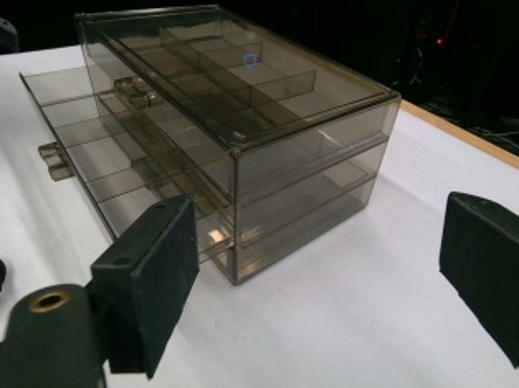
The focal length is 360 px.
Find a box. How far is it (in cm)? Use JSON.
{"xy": [202, 111], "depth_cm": 18.9}
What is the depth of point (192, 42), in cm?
33.7
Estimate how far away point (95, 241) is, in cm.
24.6
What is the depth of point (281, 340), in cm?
20.6
